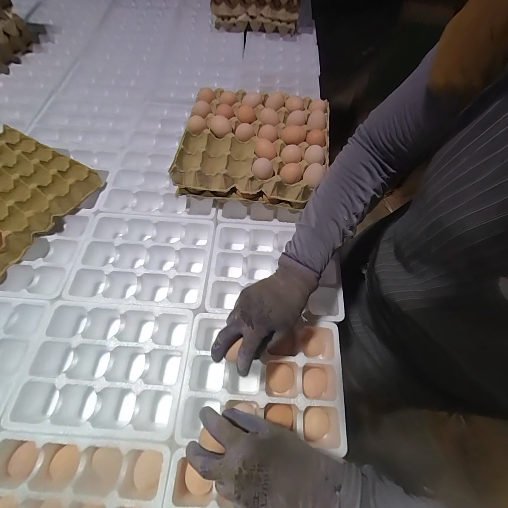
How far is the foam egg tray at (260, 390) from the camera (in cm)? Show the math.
Edge pixels: (178, 409), (344, 410)
Physical size ≈ 27.2 cm
Size in the image = √((344 - 178)² + (410 - 409)²) = 166 px
Focal length ≈ 250 px
Depth = focal length · physical size / size in the image = 250 · 27.2 / 166 = 41.0 cm
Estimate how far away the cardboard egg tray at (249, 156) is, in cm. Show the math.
Edge pixels: (170, 166), (329, 165)
Physical size ≈ 33.1 cm
Size in the image = √((329 - 170)² + (166 - 165)²) = 159 px
Depth = focal length · physical size / size in the image = 250 · 33.1 / 159 = 52.0 cm
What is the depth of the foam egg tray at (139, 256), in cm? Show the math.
Edge pixels: (82, 255), (208, 265)
Physical size ≈ 25.3 cm
Size in the image = √((208 - 82)² + (265 - 255)²) = 126 px
Depth = focal length · physical size / size in the image = 250 · 25.3 / 126 = 50.2 cm
